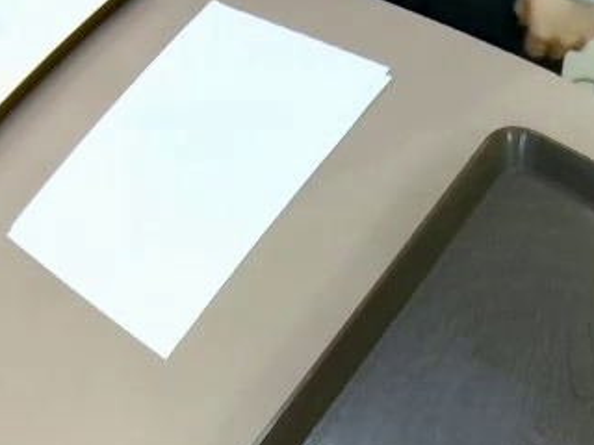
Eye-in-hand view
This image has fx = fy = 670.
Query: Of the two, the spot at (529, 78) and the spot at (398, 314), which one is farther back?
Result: The spot at (529, 78) is further.
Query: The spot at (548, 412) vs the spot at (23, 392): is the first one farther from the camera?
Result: No.
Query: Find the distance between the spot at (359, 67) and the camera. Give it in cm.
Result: 57.6 cm or so.
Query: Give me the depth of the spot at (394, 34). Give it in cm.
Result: I'd say 58.9 cm.
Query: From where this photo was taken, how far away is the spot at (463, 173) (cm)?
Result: About 47.0 cm.
